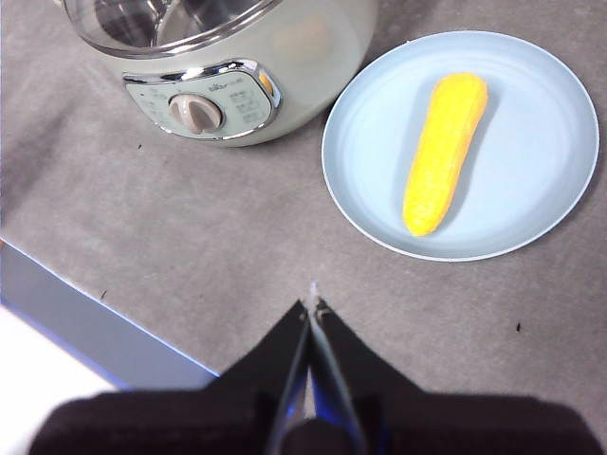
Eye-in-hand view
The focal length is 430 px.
Plotting raw top-origin pixel (x, y) centers on a standard y-up chart, which point sits nearer the chart's top, the corn at [458, 101] or the lid at [129, 28]? Answer in JSON. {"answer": "the corn"}
If we want the corn at [458, 101] and the lid at [129, 28] less likely to touch, which way should the corn at [458, 101] be nudged sideways in the picture, right or left? Answer in JSON. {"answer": "right"}
If this photo were turned upside down, which would then appear higher in it: the lid at [129, 28] or the corn at [458, 101]? Answer in JSON. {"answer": "the corn"}
